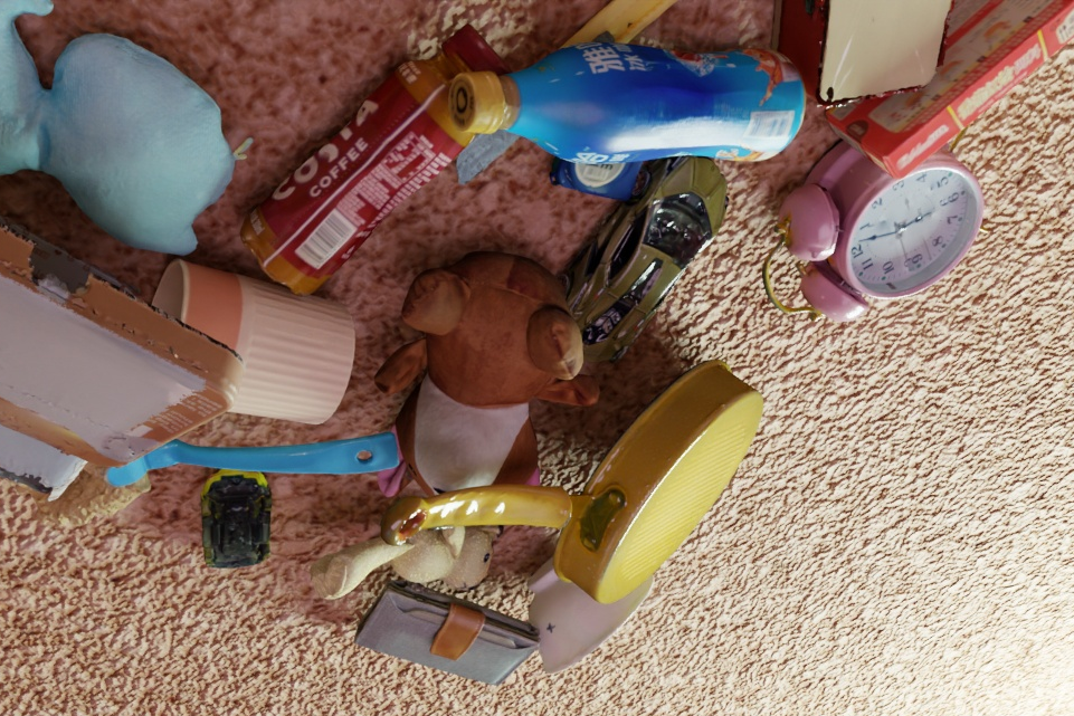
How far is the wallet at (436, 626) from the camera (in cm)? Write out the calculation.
Edge pixels: (370, 609), (525, 660)
Physical size ≈ 13.0 cm
Size in pixels = √((525 − 370)² + (660 − 609)²) = 163 px
Focal length ≈ 1030 px
Depth = focal length × physical size / size in pixels = 1030 × 13.0 / 163 = 82.1 cm
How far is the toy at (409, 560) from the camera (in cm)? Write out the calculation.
Edge pixels: (310, 570), (490, 556)
Physical size ≈ 13.3 cm
Size in pixels = √((490 − 310)² + (570 − 556)²) = 181 px
Depth = focal length × physical size / size in pixels = 1030 × 13.3 / 181 = 75.7 cm
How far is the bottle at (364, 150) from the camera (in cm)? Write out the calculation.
Edge pixels: (264, 274), (492, 47)
Physical size ≈ 18.2 cm
Size in pixels = √((492 − 264)² + (274 − 47)²) = 322 px
Depth = focal length × physical size / size in pixels = 1030 × 18.2 / 322 = 58.2 cm
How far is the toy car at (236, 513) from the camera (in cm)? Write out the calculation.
Edge pixels: (236, 470), (236, 568)
Physical size ≈ 7.0 cm
Size in pixels = 568 − 470 = 98 px
Depth = focal length × physical size / size in pixels = 1030 × 7.0 / 98 = 73.6 cm
